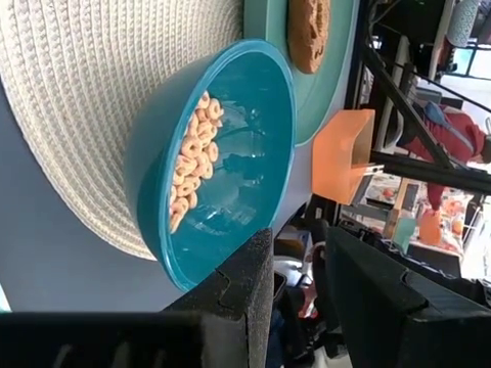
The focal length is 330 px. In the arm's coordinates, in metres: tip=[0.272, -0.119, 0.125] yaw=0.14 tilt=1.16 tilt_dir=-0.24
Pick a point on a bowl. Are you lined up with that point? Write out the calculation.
Bowl: at (244, 75)
Where the gripper would land, going straight down: (38, 154)
Error right in the picture ≈ 0.117 m
Error up in the picture ≈ 0.003 m
Picture right, in the arm's axes = (cos(yaw), sin(yaw)) = (cos(0.14), sin(0.14)) = (0.990, 0.140)
Picture up, in the arm's axes = (-sin(yaw), cos(yaw)) = (-0.140, 0.990)
Move = error right · picture right + error up · picture up = 0.117 · (0.990, 0.140) + 0.003 · (-0.140, 0.990) = (0.115, 0.019) m
New position = tip + move = (0.272, -0.119) + (0.115, 0.019) = (0.387, -0.100) m
Length of the move = √(0.115² + 0.019²) = 0.117 m
Lined up (within 0.02 m)? 0.117 ≥ 0.02, so no
